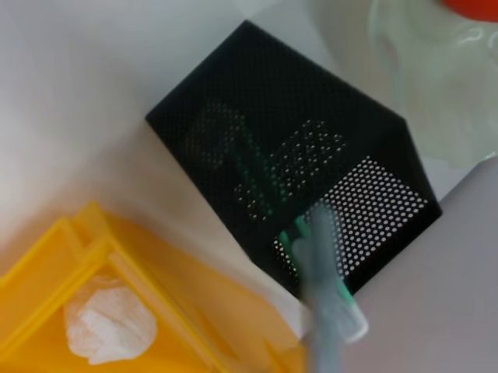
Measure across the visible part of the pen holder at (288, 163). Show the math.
True span ~ 12.9 cm
Opposite edges: (207, 57), (390, 259)
Span in the image = sqrt((390 - 207)**2 + (259 - 57)**2) = 273 px
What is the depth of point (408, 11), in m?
0.277
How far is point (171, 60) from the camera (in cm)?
22.6
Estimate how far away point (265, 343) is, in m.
0.259
